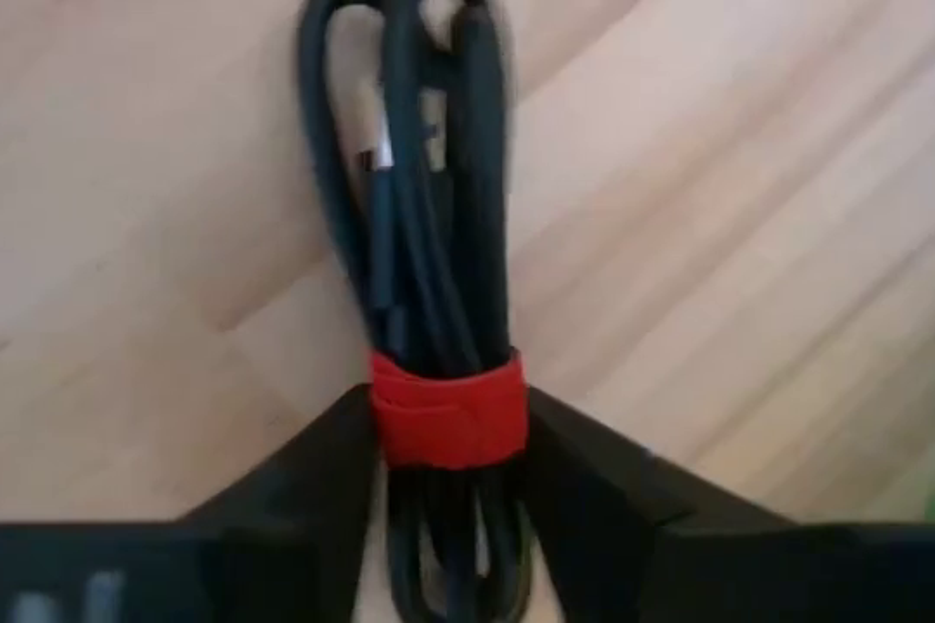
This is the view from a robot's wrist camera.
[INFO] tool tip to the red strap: 3 cm
